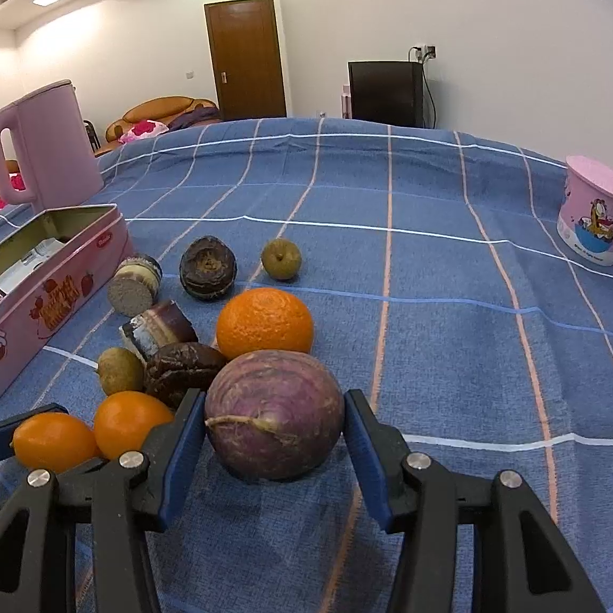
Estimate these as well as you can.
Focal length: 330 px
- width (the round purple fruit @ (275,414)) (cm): 4.7
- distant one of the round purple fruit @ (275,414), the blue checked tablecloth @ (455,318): blue checked tablecloth
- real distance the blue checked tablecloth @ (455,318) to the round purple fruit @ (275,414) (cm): 13.3
